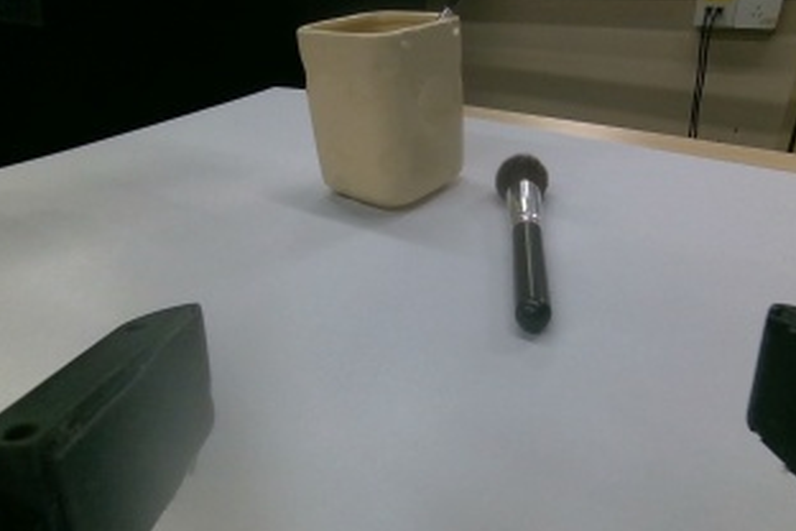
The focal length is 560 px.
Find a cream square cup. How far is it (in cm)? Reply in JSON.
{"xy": [383, 103], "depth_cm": 32.0}
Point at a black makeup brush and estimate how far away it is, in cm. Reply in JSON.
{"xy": [526, 236], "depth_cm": 29.0}
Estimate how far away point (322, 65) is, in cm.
33.1
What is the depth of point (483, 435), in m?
0.201
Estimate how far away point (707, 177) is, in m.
0.375
